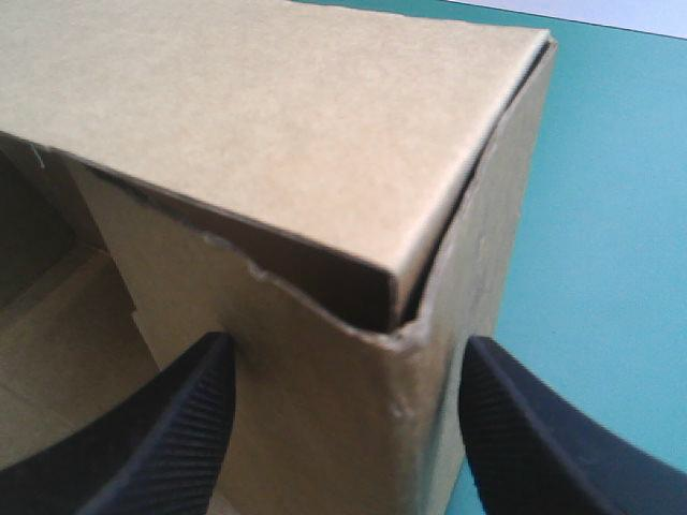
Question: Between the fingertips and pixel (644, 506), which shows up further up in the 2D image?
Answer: The fingertips.

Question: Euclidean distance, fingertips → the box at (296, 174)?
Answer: 2.0 inches.

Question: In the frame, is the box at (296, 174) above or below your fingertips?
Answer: Above.

